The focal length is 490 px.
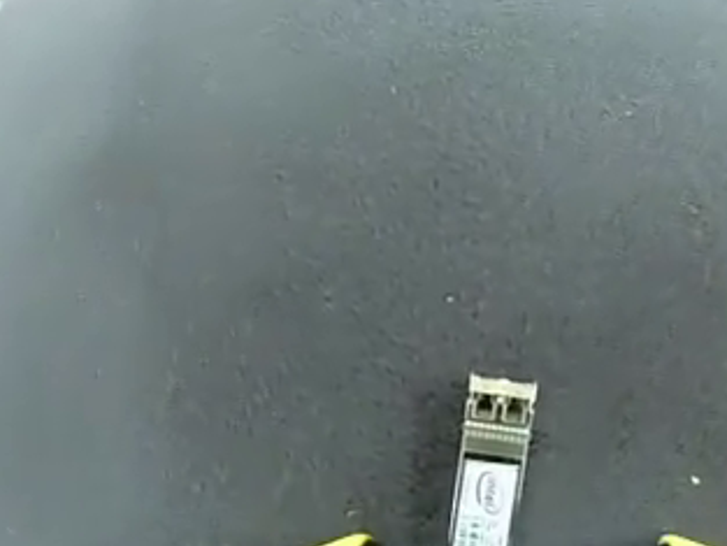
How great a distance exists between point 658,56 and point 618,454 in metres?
0.12

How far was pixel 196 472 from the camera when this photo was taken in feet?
0.37

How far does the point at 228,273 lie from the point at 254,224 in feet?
0.05

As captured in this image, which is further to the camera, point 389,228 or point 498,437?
point 389,228

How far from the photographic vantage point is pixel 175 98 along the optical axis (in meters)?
0.15

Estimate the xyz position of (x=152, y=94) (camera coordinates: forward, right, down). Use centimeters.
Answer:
(15.6, -7.9, -6.5)

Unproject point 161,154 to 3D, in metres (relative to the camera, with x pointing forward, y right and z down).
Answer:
(0.145, -0.067, -0.039)

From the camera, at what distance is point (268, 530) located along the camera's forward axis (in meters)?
0.10

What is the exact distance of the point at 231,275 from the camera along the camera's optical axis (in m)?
0.13

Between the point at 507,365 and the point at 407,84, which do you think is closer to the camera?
the point at 507,365

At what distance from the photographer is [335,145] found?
129 millimetres

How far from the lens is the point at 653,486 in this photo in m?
0.09

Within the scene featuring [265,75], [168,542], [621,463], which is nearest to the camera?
[621,463]

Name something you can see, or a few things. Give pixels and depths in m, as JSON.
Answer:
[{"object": "small silver optical module", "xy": [488, 533], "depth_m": 0.086}]

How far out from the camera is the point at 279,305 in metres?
0.12

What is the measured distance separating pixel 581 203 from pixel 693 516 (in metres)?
0.08

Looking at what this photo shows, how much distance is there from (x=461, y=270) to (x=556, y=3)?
0.09 metres

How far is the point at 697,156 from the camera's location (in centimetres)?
10.5
